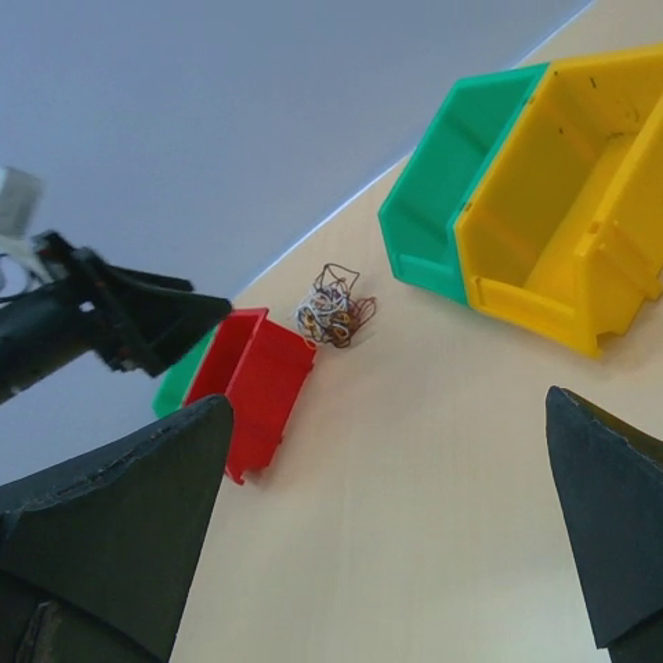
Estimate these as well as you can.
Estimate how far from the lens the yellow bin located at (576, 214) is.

40.7 cm

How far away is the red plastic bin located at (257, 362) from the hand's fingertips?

44.6 cm

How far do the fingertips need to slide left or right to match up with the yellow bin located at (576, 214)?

13.4 cm to the right

